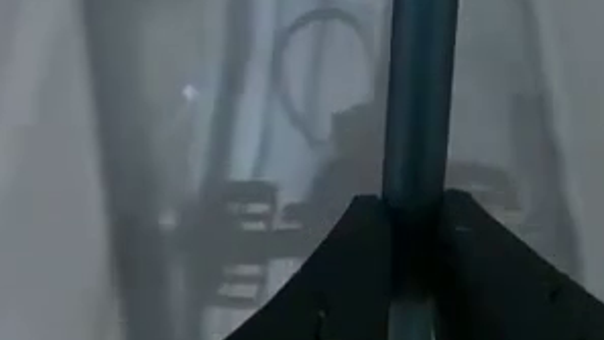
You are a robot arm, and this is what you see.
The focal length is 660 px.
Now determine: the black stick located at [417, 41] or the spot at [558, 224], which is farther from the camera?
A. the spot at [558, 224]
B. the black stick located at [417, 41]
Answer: A
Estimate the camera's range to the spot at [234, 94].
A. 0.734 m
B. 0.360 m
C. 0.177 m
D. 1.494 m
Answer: C
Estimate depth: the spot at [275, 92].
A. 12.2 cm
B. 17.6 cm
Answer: B
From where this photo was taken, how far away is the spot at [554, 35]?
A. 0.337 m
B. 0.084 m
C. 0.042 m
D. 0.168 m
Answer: D
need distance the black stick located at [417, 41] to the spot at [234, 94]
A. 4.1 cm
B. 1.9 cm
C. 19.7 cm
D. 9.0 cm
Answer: D
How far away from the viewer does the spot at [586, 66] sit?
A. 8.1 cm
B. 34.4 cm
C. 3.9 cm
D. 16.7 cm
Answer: D
